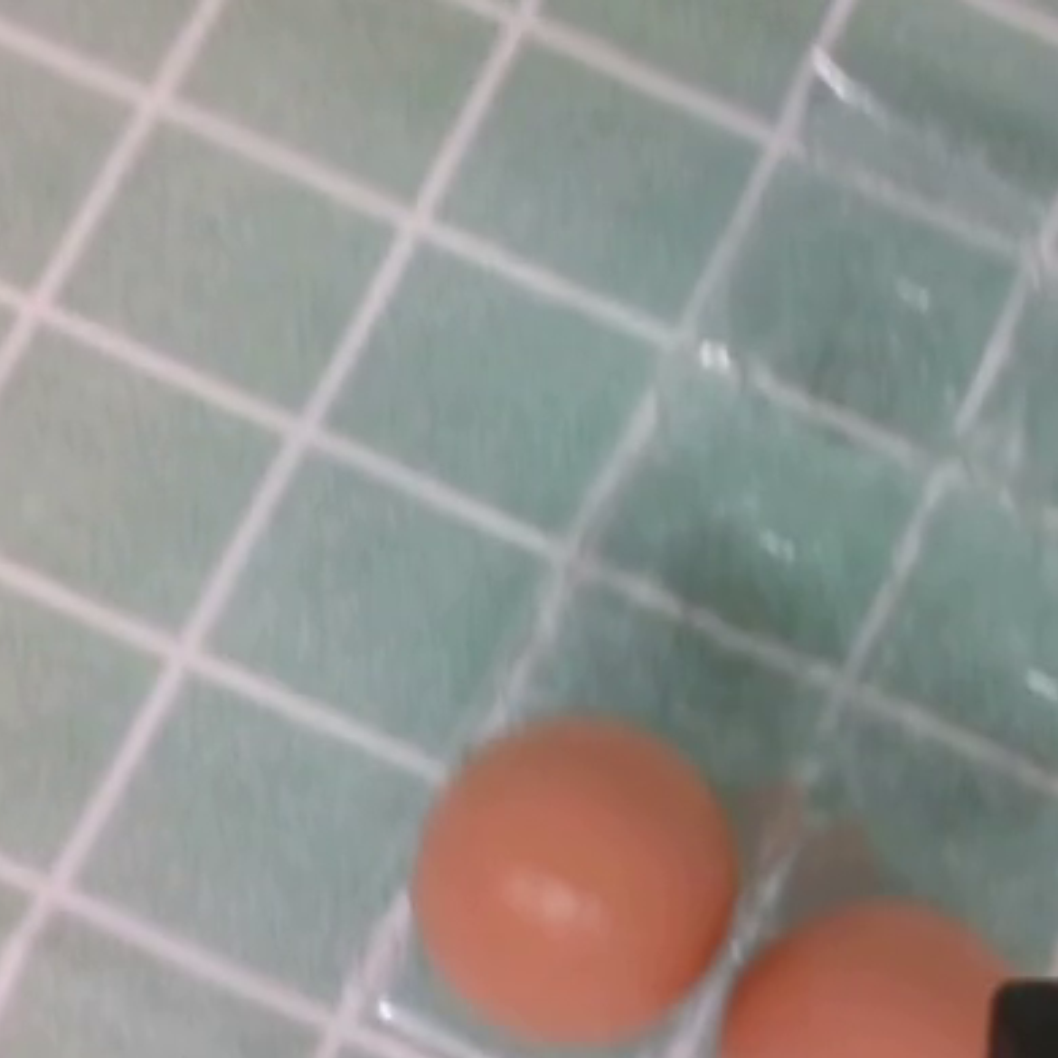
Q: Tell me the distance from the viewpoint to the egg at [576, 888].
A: 20.6 cm
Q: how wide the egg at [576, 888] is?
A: 4.2 cm
